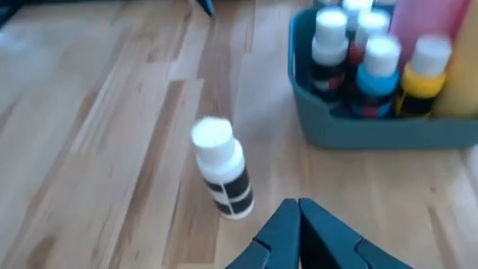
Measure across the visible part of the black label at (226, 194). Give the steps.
Real span ≈ 2.9 cm
Edge pixels: (214, 199), (249, 188)
Apparent span = √((249 − 214)² + (199 − 188)²) = 37 px
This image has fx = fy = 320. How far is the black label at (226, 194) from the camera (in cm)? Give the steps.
Distance = focal length × real span / apparent span = 320 × 2.9 / 37 = 25.1 cm
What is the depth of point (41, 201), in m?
0.304
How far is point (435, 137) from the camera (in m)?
0.283
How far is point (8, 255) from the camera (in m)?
0.272
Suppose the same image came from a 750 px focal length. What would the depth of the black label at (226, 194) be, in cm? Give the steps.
Distance = focal length × real span / apparent span = 750 × 2.9 / 37 = 58.8 cm
